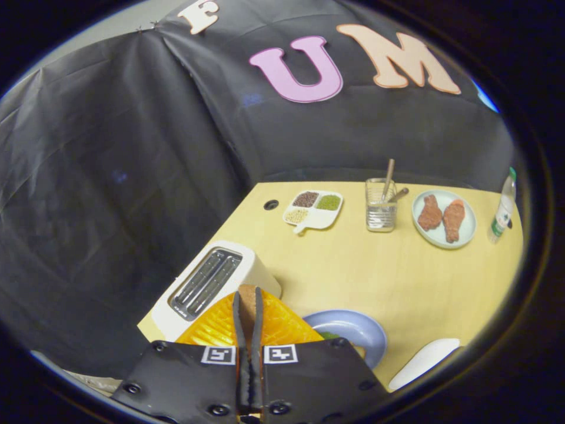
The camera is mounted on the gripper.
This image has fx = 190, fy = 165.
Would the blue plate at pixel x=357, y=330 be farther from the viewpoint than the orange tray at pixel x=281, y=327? Yes
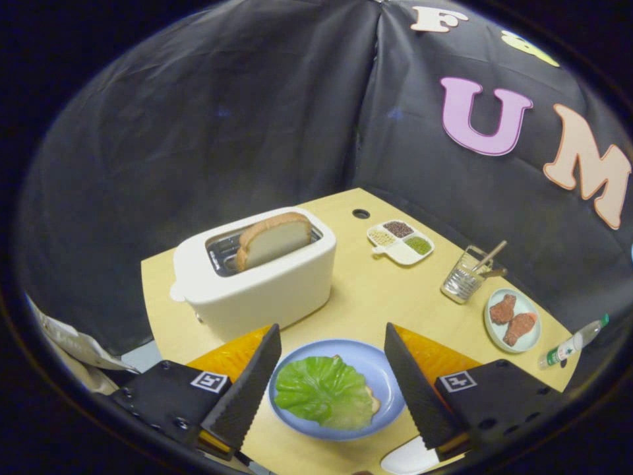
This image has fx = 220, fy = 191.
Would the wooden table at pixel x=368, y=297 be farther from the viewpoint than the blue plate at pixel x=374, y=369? Yes
